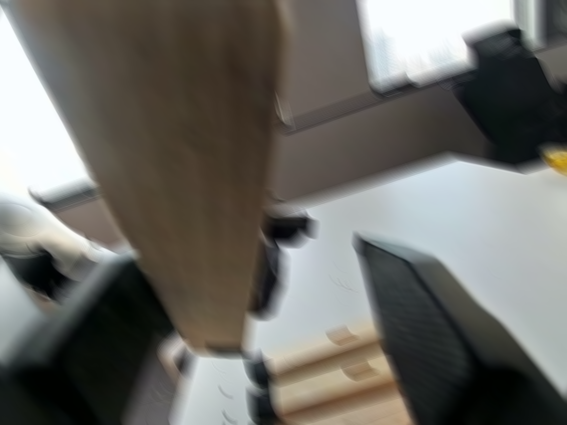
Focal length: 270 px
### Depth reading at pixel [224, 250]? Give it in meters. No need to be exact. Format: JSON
{"estimate_m": 0.07}

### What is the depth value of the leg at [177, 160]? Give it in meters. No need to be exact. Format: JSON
{"estimate_m": 0.05}

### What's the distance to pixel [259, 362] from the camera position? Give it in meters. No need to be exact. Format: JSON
{"estimate_m": 0.35}

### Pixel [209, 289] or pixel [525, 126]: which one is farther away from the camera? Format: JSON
{"estimate": "pixel [525, 126]"}

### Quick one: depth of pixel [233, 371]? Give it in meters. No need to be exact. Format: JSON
{"estimate_m": 0.37}

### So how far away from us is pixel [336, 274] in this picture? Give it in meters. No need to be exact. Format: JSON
{"estimate_m": 0.49}

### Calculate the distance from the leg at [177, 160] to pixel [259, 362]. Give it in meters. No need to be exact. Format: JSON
{"estimate_m": 0.35}

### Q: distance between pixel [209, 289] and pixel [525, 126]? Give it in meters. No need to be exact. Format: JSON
{"estimate_m": 1.44}

